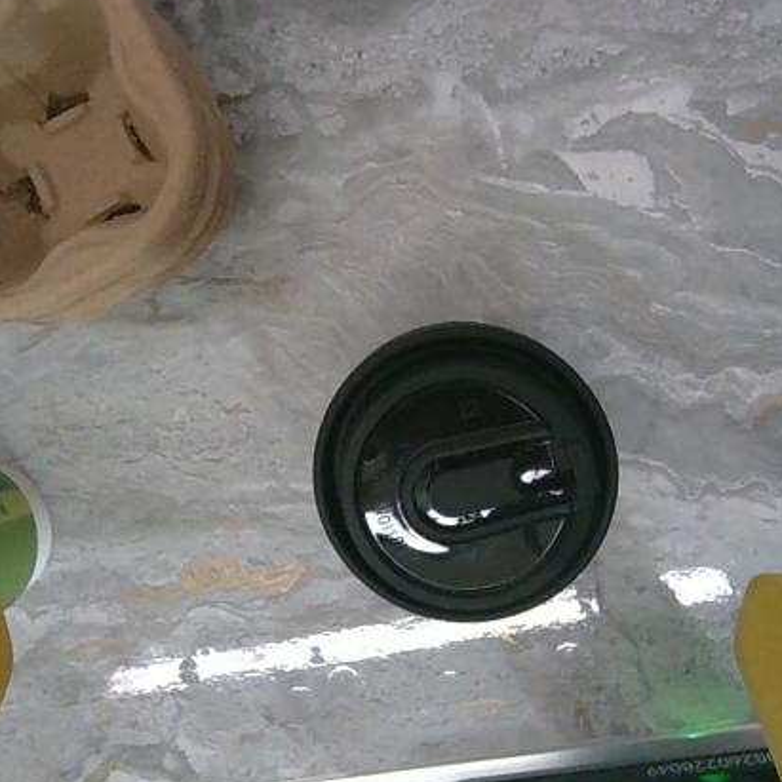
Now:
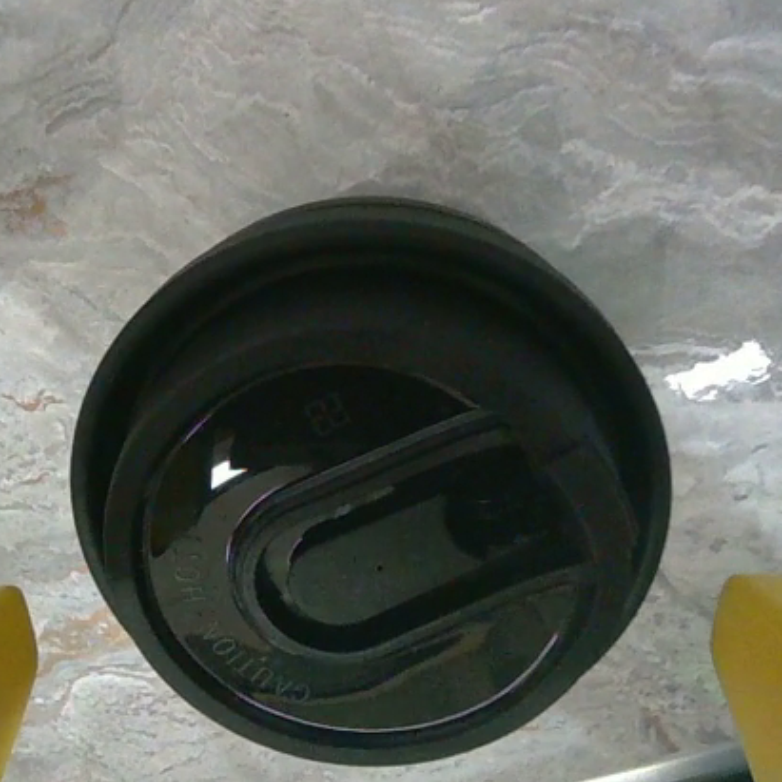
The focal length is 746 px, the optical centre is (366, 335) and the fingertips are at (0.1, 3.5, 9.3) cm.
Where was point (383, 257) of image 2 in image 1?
[506, 349]
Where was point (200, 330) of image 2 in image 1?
[415, 362]
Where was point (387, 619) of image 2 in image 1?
[471, 517]
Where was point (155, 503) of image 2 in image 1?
[375, 435]
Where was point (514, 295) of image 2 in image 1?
[561, 380]
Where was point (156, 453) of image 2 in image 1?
[385, 411]
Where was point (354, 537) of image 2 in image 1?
[466, 469]
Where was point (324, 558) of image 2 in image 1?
[449, 477]
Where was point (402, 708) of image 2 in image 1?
[468, 572]
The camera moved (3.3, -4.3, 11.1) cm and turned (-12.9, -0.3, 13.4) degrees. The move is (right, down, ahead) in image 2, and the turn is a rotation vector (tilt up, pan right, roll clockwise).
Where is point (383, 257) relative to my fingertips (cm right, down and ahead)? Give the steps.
Same point in image 1: (506, 349)
Lens distortion: small
With the camera's turn undone = (506, 349) rotated by (12.9, 0.3, -13.4) degrees = (493, 146)
Shift in y = 146 - 257 = -111 px
Pixels from centre = 146 - 335 = -189 px
Depth = (focal length * move down - pixels from centre * move ahead) / shift = (746 * (-4.3) - (-189) * 11.1) / (-111) = (-3207.8 - (-2097.9)) / (-111) = -1109.9 / (-111) = 10.0 cm
Right of the camera = (x - centre x) * depth / focal length = (383 - 366) * 10.0 / 746 = 0.2 cm
Down from the camera = (y - centre y) * depth / focal length = (257 - 335) * 10.0 / 746 = -1.0 cm
Offset = (right, down, depth) - fingertips = (0.2, -1.0, 10.0) - (0.1, 3.5, 9.3) = (0.1, -4.5, 0.7) cm
Between the fingers? no
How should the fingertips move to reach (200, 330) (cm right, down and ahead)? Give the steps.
Same point in image 1: (415, 362)
Lens distortion: small
With the camera's turn undone = (415, 362) rotated by (12.9, 0.3, -13.4) degrees = (405, 181)
Shift in x = 405 - 200 = 205 px
Pixels from centre = 405 - 366 = 39 px
Depth = (focal length * move right - pixels from centre * move ahead) / shift = (746 * 3.3 - 39 * 11.1) / 205 = (2461.8 - 432.9) / 205 = 2028.9 / 205 = 9.9 cm
Right of the camera = (x - centre x) * depth / focal length = (200 - 366) * 9.9 / 746 = -2.2 cm
Down from the camera = (y - centre y) * depth / focal length = (330 - 335) * 9.9 / 746 = -0.1 cm
Offset = (right, down, depth) - fingertips = (-2.2, -0.1, 9.9) - (0.1, 3.5, 9.3) = (-2.3, -3.6, 0.6) cm
Between the fingers? no
